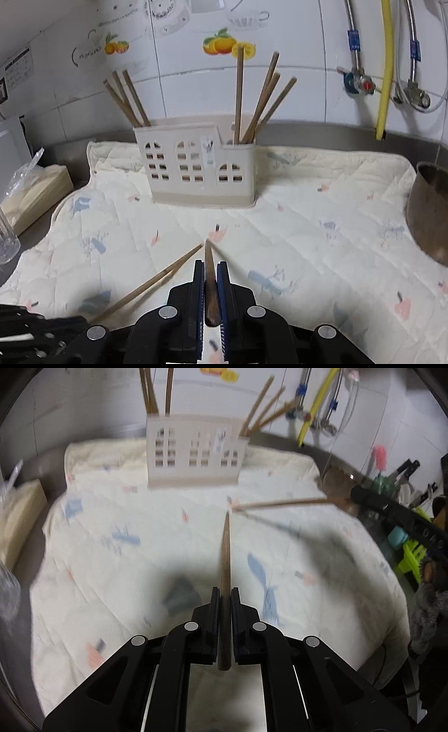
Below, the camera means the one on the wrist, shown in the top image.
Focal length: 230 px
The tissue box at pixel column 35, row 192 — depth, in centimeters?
42.2 centimeters
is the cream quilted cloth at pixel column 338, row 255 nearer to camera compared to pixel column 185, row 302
no
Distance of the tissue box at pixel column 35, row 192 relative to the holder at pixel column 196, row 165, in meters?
0.416 meters
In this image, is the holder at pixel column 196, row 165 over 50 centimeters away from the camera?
no
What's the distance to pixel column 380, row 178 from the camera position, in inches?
15.5 inches
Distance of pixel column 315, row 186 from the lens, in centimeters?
41.8 centimeters
